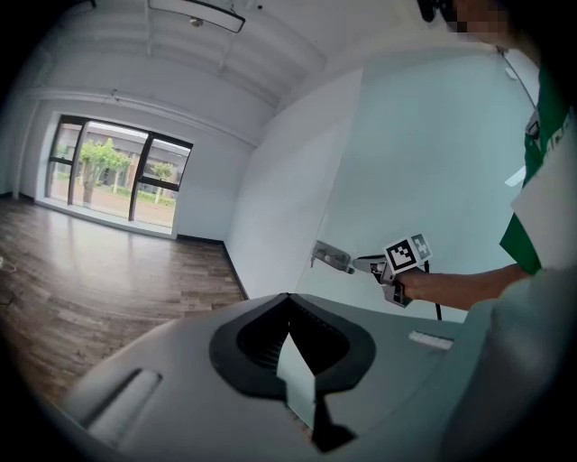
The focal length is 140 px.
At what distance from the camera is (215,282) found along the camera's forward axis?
5.019 feet

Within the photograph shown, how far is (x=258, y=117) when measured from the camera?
2.198 meters

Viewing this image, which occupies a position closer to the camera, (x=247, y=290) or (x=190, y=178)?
(x=247, y=290)

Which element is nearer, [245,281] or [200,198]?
[245,281]

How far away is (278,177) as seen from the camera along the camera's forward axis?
4.508 feet

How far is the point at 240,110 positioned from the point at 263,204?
2083 millimetres

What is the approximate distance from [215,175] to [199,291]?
1960 mm

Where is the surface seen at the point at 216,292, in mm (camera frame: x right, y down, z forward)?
(-837, 752, 1385)

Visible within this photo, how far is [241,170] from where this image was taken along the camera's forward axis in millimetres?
2441

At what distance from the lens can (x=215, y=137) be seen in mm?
2028

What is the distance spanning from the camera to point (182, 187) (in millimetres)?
1989

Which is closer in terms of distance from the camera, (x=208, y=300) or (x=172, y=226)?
(x=208, y=300)

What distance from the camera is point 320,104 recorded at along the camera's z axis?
3.516ft

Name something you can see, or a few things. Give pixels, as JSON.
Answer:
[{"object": "handle", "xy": [332, 260]}]

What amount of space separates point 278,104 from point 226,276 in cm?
340.0

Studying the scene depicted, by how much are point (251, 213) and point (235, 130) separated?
1.698 meters

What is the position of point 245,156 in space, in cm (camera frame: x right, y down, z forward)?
(-84.4, -139.2, 240.9)

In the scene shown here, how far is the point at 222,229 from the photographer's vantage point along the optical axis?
100.14 inches
